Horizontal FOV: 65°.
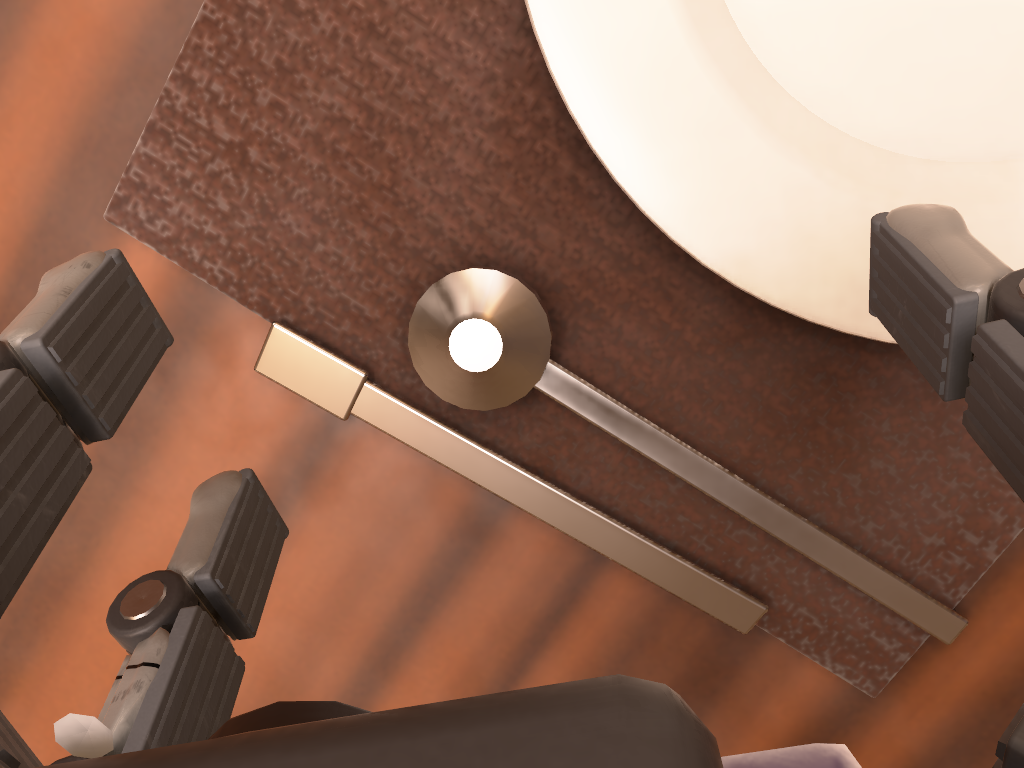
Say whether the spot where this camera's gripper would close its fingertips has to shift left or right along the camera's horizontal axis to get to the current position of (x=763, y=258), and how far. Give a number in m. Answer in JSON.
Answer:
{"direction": "right", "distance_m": 0.068}

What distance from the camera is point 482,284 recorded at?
23.6cm

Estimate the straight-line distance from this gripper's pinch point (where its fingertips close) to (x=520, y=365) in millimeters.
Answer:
85

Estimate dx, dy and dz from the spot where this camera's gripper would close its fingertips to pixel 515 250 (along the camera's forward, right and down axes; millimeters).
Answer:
(91, -1, -32)

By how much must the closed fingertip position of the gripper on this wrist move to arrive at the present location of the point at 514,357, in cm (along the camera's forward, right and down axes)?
(8.3, -0.2, 0.1)

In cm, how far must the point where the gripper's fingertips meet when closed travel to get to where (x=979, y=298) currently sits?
7.6

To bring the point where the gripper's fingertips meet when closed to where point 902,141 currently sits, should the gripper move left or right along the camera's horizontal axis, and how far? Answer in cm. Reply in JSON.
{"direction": "right", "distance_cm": 10.7}

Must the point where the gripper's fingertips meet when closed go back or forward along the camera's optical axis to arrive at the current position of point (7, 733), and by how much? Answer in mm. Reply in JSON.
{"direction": "back", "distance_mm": 78}

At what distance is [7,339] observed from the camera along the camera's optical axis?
0.12 m

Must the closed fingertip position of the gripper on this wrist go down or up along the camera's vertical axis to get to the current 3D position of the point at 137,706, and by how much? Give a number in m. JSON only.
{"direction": "down", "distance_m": 0.061}

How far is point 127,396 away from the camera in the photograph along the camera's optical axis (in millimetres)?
133

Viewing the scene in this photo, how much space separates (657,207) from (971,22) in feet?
0.32

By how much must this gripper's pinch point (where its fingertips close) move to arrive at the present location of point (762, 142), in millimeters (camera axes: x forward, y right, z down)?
(64, 66, -57)

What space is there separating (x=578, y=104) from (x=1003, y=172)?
0.12 m

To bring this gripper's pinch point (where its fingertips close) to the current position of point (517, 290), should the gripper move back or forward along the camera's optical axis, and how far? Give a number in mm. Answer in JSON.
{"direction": "forward", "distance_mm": 83}

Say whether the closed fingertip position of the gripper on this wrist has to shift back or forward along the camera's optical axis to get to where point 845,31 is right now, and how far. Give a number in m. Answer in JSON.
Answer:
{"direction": "forward", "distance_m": 0.065}

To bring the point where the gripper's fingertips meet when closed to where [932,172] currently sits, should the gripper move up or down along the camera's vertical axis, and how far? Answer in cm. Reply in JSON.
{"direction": "up", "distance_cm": 5.0}

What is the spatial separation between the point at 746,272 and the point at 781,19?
70 millimetres

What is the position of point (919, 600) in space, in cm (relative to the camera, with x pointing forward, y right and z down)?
(25.6, 13.1, 7.0)

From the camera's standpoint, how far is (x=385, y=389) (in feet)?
0.84
